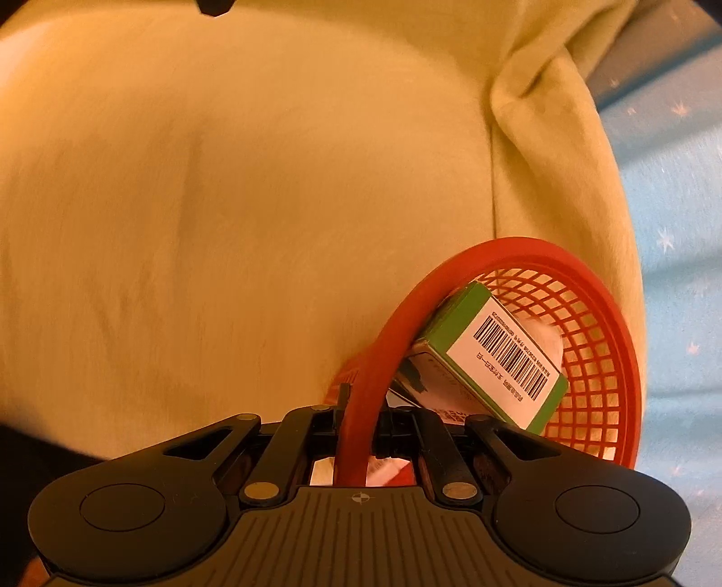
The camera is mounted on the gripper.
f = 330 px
estimated depth of the spot at pixel (249, 379) (m) = 0.253
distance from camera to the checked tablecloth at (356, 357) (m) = Not in view
the yellow blanket at (225, 203) range from camera (m) = 0.260
